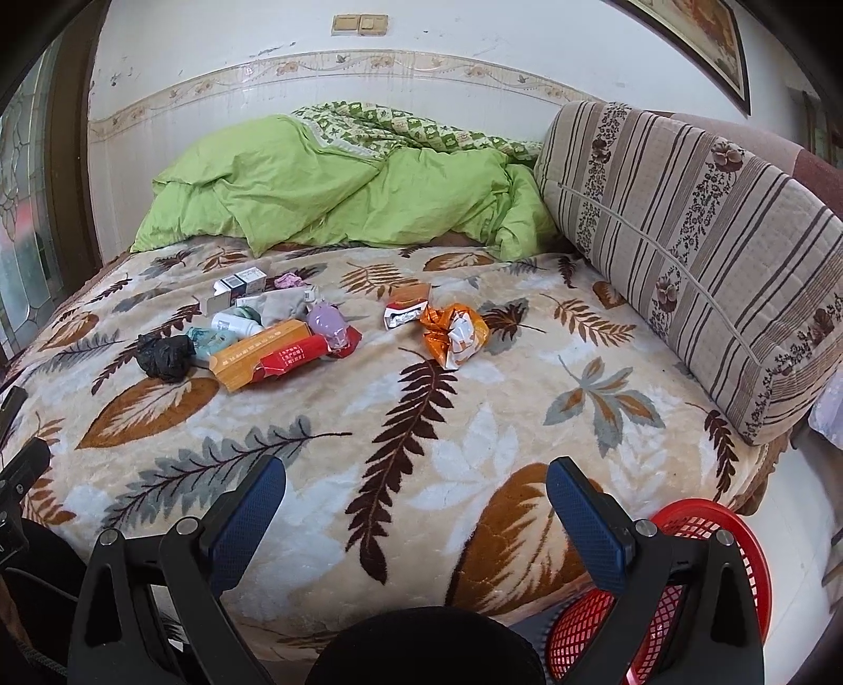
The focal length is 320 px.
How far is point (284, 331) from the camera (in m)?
0.30
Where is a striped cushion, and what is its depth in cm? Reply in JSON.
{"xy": [680, 248], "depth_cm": 34.1}
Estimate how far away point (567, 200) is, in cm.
58.9
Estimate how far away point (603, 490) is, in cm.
22.1
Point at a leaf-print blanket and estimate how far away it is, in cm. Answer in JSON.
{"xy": [417, 467], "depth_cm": 23.2}
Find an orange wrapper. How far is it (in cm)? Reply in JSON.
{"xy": [458, 331], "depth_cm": 31.6}
